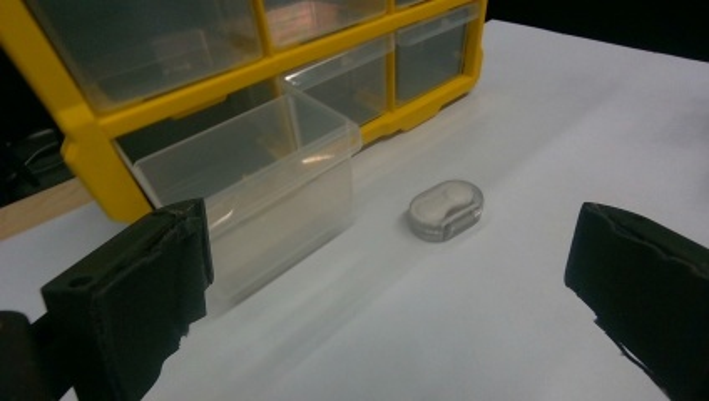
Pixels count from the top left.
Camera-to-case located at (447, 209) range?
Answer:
28.0 centimetres
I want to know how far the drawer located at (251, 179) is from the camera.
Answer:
18.8 centimetres
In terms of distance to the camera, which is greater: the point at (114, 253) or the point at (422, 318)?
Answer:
The point at (422, 318)
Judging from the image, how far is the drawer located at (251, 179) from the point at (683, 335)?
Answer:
17.0 centimetres
